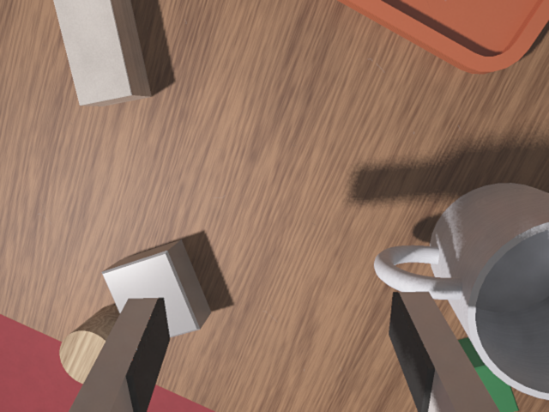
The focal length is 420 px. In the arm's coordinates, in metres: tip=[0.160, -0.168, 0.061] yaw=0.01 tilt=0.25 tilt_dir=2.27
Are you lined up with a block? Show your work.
Block: at (161, 280)
Spot straight below the gripper: (303, 236)
Error right in the image ≈ -0.087 m
Error up in the image ≈ -0.023 m
Image right, in the arm's axes = (cos(yaw), sin(yaw)) = (cos(0.01), sin(0.01)) = (1.000, 0.010)
Image up, in the arm's axes = (-sin(yaw), cos(yaw)) = (-0.010, 1.000)
Move = error right * image right + error up * image up = -0.087 * (1.000, 0.010) + (-0.023) * (-0.010, 1.000) = (-0.087, -0.024) m
Target = tip + move = (0.160, -0.168) + (-0.087, -0.024) = (0.073, -0.192) m
Length of the move = sqrt((-0.087)^2 + (-0.024)^2) = 0.090 m
Lined up (within 0.02 m)? 0.090 >= 0.02, so no
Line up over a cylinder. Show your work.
Cylinder: at (87, 342)
Spot straight below the gripper: (303, 236)
Error right in the image ≈ -0.137 m
Error up in the image ≈ -0.063 m
Image right, in the arm's axes = (cos(yaw), sin(yaw)) = (cos(0.01), sin(0.01)) = (1.000, 0.010)
Image up, in the arm's axes = (-sin(yaw), cos(yaw)) = (-0.010, 1.000)
Move = error right * image right + error up * image up = -0.137 * (1.000, 0.010) + (-0.063) * (-0.010, 1.000) = (-0.136, -0.064) m
Target = tip + move = (0.160, -0.168) + (-0.136, -0.064) = (0.024, -0.232) m
Length of the move = sqrt((-0.136)^2 + (-0.064)^2) = 0.150 m
Lined up to begin with (within 0.02 m)? 0.150 >= 0.02, so no
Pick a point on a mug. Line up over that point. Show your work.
Mug: at (505, 287)
Spot straight below the gripper: (303, 236)
Error right in the image ≈ 0.122 m
Error up in the image ≈ -0.028 m
Image right, in the arm's axes = (cos(yaw), sin(yaw)) = (cos(0.01), sin(0.01)) = (1.000, 0.010)
Image up, in the arm's axes = (-sin(yaw), cos(yaw)) = (-0.010, 1.000)
Move = error right * image right + error up * image up = 0.122 * (1.000, 0.010) + (-0.028) * (-0.010, 1.000) = (0.122, -0.027) m
Target = tip + move = (0.160, -0.168) + (0.122, -0.027) = (0.282, -0.195) m
Length of the move = sqrt(0.122^2 + (-0.027)^2) = 0.125 m
Lined up to begin with (within 0.02 m)? 0.125 >= 0.02, so no
